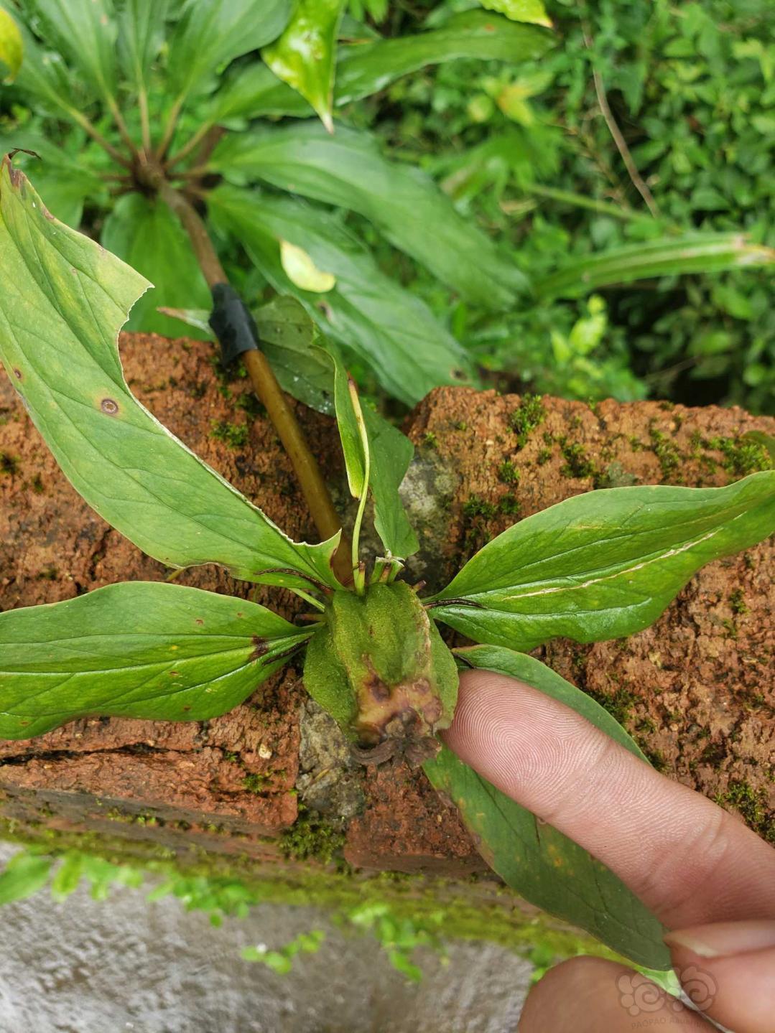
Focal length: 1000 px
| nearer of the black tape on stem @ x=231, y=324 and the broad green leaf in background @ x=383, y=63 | black tape on stem |
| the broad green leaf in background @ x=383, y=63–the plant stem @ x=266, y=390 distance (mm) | 86 |
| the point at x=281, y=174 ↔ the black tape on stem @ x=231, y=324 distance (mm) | 57 |
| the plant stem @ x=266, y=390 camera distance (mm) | 180 |
